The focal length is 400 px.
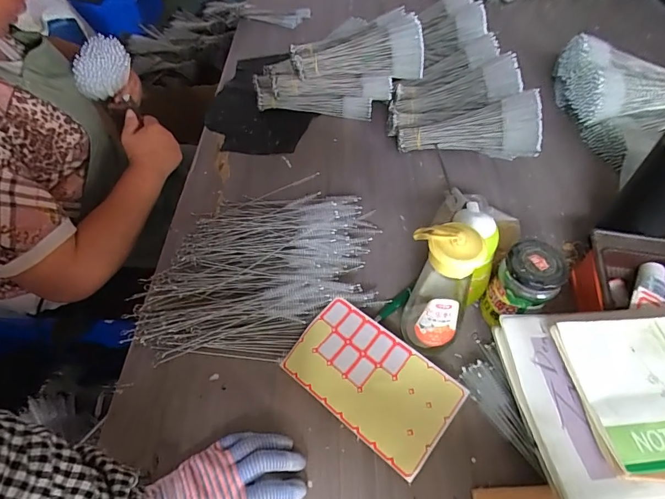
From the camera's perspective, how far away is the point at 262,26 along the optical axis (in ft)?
3.345

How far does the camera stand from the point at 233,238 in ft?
1.964

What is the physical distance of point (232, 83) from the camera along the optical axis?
84.5cm

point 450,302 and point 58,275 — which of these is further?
point 58,275

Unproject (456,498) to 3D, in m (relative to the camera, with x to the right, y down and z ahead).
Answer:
(0.128, 0.258, 0.415)

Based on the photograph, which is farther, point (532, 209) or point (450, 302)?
point (532, 209)

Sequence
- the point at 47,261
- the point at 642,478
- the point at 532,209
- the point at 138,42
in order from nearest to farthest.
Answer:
the point at 642,478 < the point at 47,261 < the point at 532,209 < the point at 138,42

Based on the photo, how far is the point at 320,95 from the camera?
0.764 metres

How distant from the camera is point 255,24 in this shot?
3.370ft

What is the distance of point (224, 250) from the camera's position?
0.588m

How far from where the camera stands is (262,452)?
0.419 metres

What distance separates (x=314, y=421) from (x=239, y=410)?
0.092 metres

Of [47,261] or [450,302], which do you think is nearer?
[450,302]

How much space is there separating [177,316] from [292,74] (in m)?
0.483

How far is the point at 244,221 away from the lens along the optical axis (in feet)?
2.034

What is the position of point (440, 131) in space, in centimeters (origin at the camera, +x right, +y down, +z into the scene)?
(18.5, -20.2, 68.7)

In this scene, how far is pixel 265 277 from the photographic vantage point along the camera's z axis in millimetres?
557

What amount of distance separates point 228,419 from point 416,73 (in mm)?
650

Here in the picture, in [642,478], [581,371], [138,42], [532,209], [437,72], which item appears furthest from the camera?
[138,42]

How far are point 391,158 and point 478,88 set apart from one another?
18.9 centimetres

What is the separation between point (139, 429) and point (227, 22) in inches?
49.71

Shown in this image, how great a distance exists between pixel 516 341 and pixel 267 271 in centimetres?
32.3

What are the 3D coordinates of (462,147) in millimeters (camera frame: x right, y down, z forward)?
(227, -177, 696)
